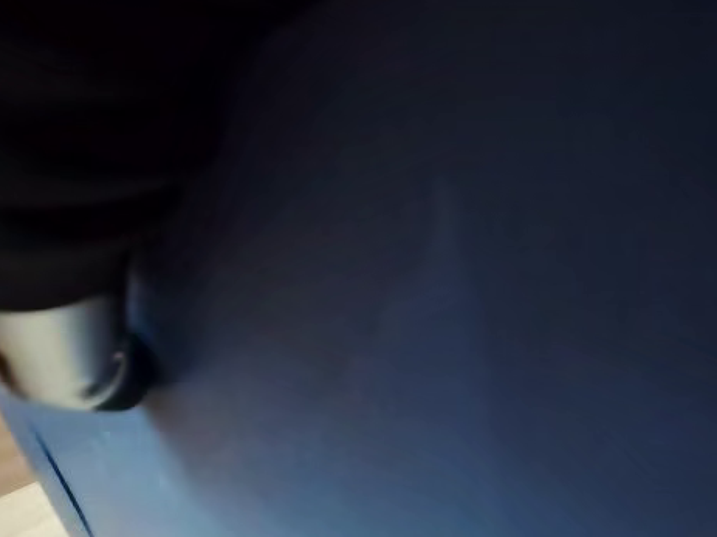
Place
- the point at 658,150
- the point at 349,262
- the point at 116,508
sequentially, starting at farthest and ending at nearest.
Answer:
the point at 116,508 → the point at 349,262 → the point at 658,150

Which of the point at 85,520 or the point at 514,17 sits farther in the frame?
the point at 85,520

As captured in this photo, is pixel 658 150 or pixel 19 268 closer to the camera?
pixel 658 150

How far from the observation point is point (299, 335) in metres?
0.068

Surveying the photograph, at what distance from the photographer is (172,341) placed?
3.51 inches

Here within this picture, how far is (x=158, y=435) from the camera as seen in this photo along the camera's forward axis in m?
0.106

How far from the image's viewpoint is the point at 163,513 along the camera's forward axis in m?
0.120

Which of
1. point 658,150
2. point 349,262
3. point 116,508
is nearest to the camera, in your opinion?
point 658,150

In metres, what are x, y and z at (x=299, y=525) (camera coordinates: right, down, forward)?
(-0.011, 0.046, 0.083)

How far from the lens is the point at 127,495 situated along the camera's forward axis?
13.2cm

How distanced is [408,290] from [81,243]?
4.1 cm

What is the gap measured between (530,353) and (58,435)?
0.158m

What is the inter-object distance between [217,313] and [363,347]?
29 millimetres

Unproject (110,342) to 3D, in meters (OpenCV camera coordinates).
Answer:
(-0.042, 0.013, 0.080)

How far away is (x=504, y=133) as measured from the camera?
4.5cm

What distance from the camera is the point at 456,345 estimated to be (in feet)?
0.176

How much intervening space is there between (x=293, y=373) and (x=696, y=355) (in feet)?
0.161

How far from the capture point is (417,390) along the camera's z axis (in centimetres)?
5.9

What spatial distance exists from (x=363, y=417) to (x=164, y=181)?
0.131 feet

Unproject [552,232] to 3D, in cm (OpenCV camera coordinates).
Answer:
(1.7, -0.3, 4.5)

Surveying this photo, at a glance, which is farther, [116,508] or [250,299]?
[116,508]

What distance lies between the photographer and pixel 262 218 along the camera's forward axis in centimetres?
6.5
